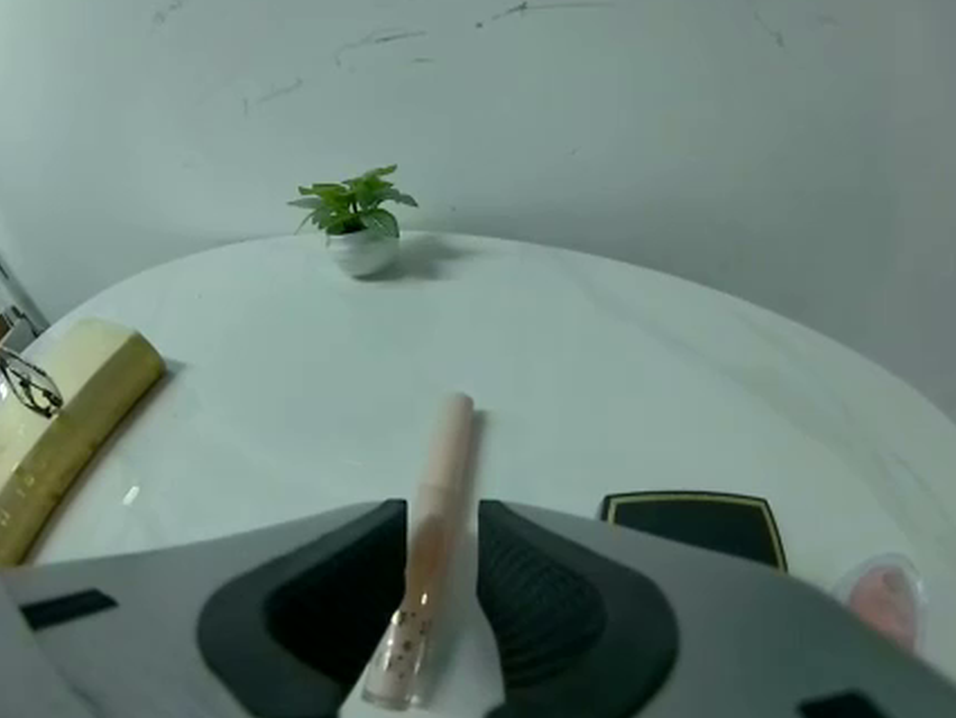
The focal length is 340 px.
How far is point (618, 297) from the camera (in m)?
0.20
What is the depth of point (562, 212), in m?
0.27
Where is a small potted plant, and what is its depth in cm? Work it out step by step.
Position in the image: (362, 232)
Endpoints: (348, 180), (369, 272)
Apparent size = sqrt((369 - 348)**2 + (272 - 180)**2) = 94 px
True size ~ 7.4 cm
Distance = focal length * true size / apparent size = 340 * 7.4 / 94 = 26.8 cm
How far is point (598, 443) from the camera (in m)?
0.14
